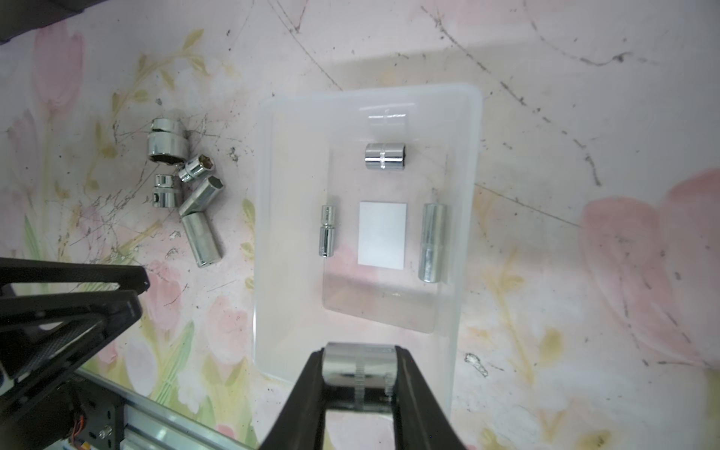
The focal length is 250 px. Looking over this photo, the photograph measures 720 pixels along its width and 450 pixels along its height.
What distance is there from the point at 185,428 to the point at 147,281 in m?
0.22

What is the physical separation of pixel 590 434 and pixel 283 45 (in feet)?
1.10

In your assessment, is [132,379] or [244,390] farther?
[132,379]

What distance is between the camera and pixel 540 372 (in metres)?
0.16

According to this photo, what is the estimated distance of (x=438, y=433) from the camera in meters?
0.06

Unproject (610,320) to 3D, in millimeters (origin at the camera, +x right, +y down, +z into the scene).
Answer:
(151, 56, 149)

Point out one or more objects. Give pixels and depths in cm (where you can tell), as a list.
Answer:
- chrome socket [357, 374]: 8.4 cm
- desk [545, 117]: 15.3 cm
- storage box [269, 233]

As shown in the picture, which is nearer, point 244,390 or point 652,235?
point 652,235

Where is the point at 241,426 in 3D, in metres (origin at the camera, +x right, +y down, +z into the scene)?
(-0.116, 0.195, 0.254)

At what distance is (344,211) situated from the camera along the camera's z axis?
0.652ft

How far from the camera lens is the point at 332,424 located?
0.22m

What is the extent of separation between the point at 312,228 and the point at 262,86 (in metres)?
0.12

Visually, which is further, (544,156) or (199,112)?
(199,112)

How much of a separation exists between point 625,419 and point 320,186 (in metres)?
0.24

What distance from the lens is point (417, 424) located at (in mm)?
63

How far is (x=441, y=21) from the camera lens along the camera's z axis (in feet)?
0.55

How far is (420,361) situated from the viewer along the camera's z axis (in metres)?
0.19

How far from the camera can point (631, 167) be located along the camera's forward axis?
0.14 meters
